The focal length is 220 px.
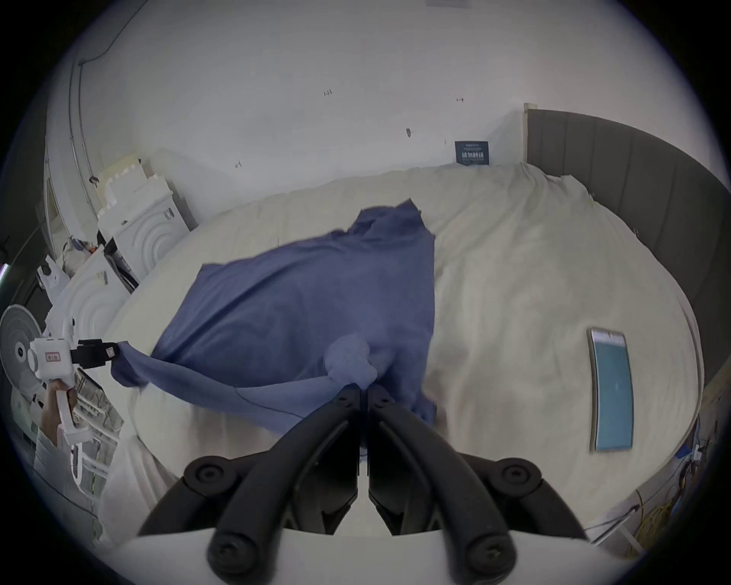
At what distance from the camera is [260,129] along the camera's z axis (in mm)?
865

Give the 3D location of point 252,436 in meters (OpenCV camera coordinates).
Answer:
(-0.136, 0.173, 0.201)

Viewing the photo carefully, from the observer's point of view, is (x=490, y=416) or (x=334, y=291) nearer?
(x=490, y=416)

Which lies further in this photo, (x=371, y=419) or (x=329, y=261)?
(x=329, y=261)

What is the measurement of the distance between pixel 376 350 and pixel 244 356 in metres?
0.200

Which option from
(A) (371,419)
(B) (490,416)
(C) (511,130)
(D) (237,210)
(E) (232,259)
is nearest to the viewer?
(A) (371,419)

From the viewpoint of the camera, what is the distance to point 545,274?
0.890 feet

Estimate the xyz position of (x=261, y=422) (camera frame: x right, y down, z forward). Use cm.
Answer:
(-11.6, 14.4, 19.5)

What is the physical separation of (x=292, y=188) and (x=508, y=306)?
1.211m

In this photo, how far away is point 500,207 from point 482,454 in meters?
0.505

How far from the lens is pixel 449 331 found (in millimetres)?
252

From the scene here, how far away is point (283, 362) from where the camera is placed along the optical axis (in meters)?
0.268

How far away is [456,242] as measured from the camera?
1.207ft

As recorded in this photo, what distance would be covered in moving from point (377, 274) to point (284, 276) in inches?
7.16

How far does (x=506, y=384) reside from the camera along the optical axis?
0.190 metres

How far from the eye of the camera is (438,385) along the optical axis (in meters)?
0.207

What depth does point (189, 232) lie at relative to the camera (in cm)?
121.6

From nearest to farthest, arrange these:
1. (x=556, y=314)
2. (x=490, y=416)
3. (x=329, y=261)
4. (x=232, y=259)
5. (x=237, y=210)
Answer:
1. (x=490, y=416)
2. (x=556, y=314)
3. (x=329, y=261)
4. (x=232, y=259)
5. (x=237, y=210)

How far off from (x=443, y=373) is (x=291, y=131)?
1232mm

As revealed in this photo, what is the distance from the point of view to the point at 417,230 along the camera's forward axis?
400 millimetres

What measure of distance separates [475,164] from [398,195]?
63.9cm

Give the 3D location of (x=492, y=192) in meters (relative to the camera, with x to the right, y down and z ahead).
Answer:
(0.359, -0.286, 0.506)

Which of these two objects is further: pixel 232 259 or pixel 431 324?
pixel 232 259
